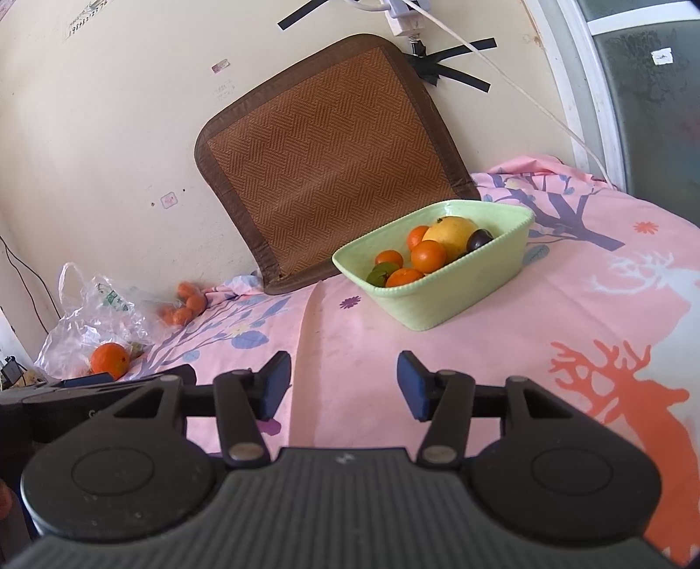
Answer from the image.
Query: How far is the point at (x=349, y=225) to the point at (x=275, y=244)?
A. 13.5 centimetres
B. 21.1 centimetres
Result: A
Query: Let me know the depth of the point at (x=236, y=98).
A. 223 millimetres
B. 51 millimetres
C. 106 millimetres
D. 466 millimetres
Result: D
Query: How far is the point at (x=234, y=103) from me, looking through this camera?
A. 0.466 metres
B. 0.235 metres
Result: A
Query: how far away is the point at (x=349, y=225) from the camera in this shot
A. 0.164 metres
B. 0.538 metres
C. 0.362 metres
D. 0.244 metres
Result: B
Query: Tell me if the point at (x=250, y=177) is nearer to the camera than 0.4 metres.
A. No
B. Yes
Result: A
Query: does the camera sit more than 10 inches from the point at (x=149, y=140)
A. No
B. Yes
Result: B
